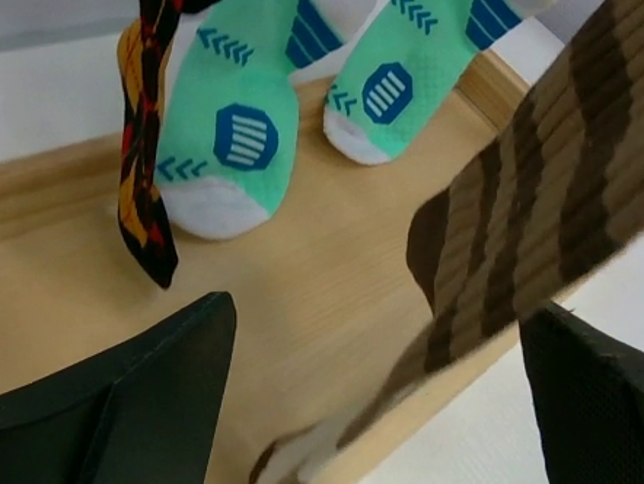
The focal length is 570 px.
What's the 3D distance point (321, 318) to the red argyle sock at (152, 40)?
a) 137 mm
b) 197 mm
b)
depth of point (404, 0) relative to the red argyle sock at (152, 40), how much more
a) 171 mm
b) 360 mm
a)
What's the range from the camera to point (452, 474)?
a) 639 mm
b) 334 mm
b)
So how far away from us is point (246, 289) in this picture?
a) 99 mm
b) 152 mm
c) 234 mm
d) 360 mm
d)
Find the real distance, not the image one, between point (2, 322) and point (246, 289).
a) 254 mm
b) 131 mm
b)
